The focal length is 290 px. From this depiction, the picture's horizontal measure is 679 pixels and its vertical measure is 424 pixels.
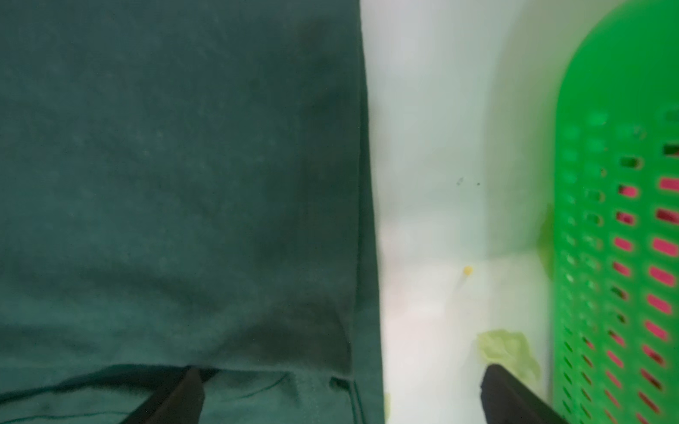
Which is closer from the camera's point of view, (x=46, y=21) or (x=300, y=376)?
(x=46, y=21)

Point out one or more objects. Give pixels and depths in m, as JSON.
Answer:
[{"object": "bright green perforated basket", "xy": [651, 119], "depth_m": 0.072}]

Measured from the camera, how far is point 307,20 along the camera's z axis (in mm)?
105

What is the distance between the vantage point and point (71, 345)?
4.69 inches

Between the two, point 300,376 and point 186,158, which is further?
point 300,376

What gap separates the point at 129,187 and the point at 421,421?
16.9cm

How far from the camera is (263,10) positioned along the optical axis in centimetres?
10.3

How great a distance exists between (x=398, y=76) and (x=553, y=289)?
10.9 centimetres

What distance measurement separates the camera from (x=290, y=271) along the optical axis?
0.12 m

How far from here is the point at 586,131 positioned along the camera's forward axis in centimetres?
9.7

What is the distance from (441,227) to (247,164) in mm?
86

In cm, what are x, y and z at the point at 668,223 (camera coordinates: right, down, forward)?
(8.0, 0.2, 6.9)

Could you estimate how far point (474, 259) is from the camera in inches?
5.20

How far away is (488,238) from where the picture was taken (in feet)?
0.43

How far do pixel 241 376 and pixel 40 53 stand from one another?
0.14 m

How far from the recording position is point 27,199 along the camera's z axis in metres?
0.11

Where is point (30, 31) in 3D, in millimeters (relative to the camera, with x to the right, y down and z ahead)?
(-104, -57, 98)
